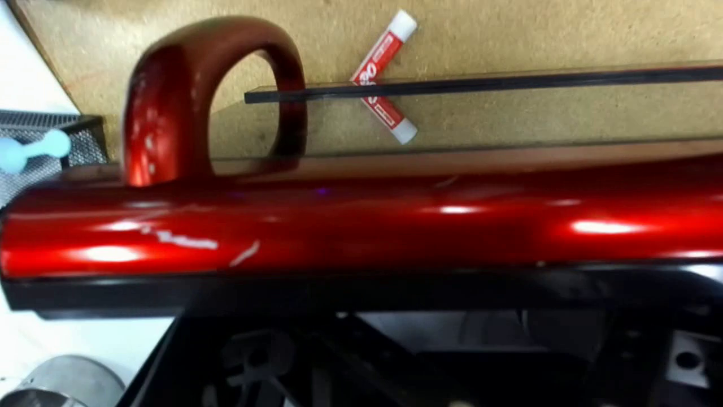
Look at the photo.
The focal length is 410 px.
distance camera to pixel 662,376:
0.081 m
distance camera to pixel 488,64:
0.347 m
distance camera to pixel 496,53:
0.343 m
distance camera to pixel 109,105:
0.367 m
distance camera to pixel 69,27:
0.344 m
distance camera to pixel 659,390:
0.080 m
